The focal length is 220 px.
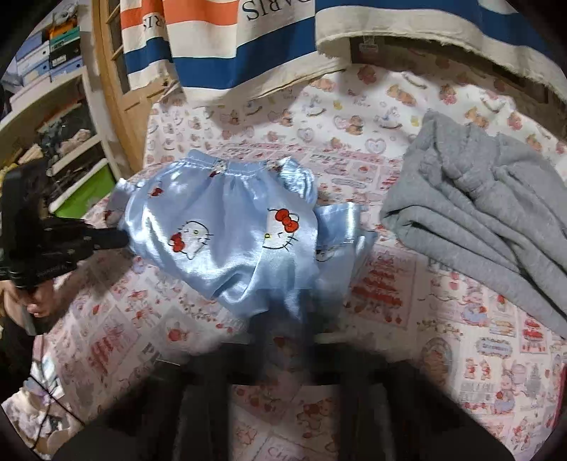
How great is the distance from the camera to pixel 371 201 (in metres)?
0.224

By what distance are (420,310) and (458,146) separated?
7.22 inches

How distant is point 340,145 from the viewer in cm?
35.4

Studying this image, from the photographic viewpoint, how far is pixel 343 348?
0.072m

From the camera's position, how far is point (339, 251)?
0.131m

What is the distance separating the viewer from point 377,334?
0.123 metres

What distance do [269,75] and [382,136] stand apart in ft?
0.697

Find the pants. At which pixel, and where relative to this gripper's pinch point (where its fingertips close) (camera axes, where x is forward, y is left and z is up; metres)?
(230, 227), offset (0.004, 0.034, 0.044)

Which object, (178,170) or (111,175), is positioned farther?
(111,175)

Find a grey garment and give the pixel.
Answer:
(478, 220)

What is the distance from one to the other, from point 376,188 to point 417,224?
0.093m

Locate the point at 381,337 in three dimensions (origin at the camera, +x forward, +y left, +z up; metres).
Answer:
(0.121, -0.063, -0.064)

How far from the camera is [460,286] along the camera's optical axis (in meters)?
0.133

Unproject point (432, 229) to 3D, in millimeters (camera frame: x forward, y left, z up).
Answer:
(150, -123, 8)

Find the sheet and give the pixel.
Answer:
(461, 355)

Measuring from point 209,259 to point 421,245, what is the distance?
0.167 meters

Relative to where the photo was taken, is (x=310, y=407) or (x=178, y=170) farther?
(x=178, y=170)

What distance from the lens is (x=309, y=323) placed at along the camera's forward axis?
0.127m

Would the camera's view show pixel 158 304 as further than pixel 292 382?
Yes

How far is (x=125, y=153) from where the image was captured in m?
1.028
